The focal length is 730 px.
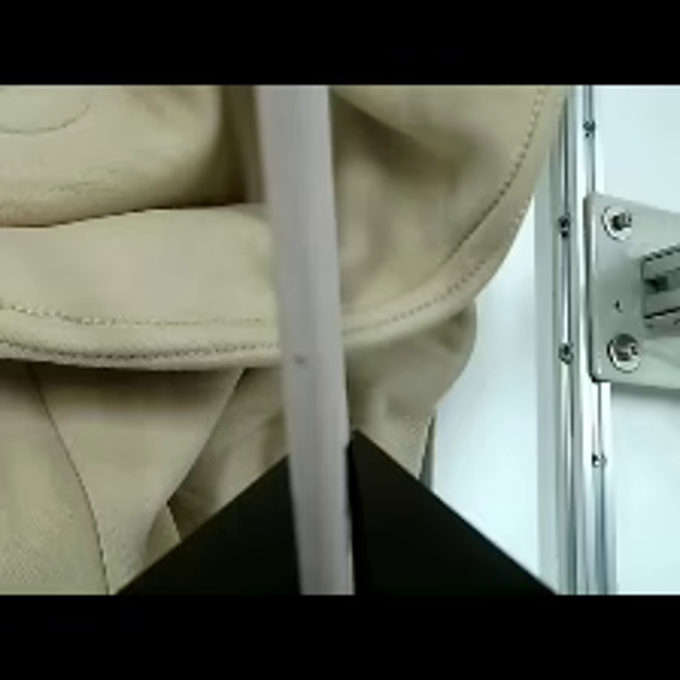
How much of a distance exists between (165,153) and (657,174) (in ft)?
0.98

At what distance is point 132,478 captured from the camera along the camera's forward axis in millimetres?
223

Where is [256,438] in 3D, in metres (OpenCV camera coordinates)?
(-0.022, 0.032, 0.269)

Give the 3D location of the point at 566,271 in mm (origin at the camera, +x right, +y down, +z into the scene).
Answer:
(129, -41, 377)

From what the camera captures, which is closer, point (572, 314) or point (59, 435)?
point (59, 435)

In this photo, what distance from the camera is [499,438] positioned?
1.162ft

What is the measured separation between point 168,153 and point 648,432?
0.29m

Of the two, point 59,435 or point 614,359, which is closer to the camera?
point 59,435

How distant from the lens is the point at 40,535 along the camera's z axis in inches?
8.09

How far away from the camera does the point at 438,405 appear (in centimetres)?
34.3

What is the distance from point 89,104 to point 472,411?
0.704 feet

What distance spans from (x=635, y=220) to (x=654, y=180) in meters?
0.05

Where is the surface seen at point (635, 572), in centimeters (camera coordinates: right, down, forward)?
(16.3, 11.3, 37.2)

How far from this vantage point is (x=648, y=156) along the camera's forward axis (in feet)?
1.37

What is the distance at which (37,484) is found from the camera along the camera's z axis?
21.2 cm

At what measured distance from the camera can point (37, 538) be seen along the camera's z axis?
0.672 ft

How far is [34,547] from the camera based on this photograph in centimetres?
20.4

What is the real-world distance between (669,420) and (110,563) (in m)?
0.31

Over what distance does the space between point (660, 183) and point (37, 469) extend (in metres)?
0.37

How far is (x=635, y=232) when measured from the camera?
0.38 m

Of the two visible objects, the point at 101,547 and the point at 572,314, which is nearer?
the point at 101,547
